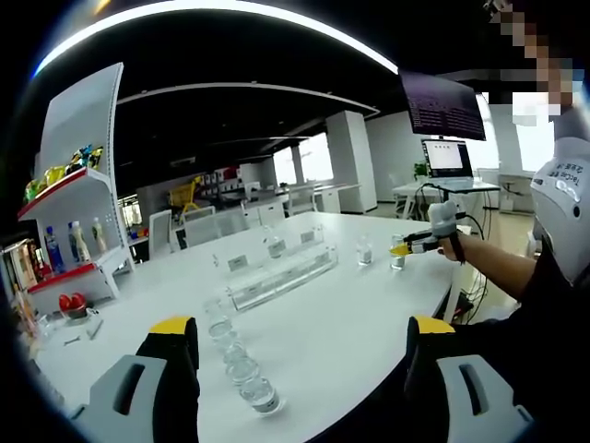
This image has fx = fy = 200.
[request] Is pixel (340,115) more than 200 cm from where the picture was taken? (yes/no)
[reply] yes
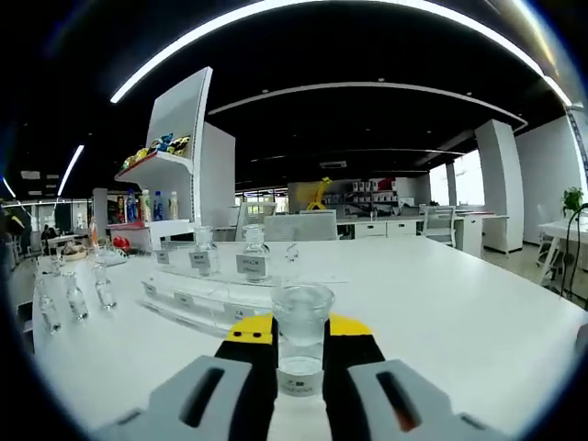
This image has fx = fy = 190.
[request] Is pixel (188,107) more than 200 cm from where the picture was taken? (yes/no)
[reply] no
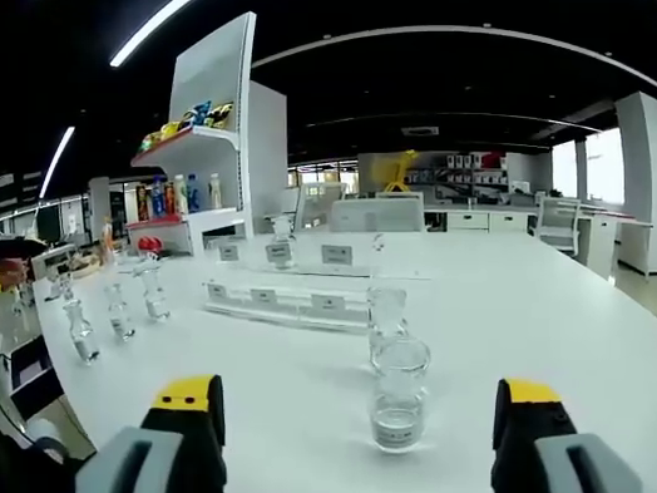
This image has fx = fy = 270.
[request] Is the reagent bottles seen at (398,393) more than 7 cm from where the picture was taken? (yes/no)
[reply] yes
